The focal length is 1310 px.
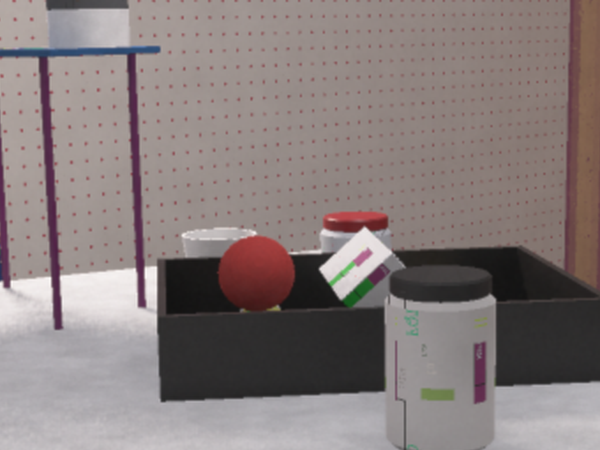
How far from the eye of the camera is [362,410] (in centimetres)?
108.5

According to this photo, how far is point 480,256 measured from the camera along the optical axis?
1.43 meters

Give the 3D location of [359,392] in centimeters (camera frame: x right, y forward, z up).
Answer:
(5.2, 113.8, -14.6)

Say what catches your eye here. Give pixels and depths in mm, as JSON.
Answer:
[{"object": "jar", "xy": [440, 360], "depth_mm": 942}]

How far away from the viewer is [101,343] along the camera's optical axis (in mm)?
1344

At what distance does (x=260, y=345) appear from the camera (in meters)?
1.12

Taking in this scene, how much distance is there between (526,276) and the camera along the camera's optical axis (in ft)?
4.59

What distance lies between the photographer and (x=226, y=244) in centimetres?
144.0

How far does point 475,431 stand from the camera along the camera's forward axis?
957 millimetres

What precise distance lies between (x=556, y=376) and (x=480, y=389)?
22.2 cm

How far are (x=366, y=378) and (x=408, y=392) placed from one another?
18.3cm

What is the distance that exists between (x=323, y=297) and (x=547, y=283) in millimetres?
246

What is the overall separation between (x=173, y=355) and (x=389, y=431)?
22.6 centimetres

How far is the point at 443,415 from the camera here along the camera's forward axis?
94.8 centimetres

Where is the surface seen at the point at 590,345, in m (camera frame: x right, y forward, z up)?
(0.256, 1.154, -0.106)
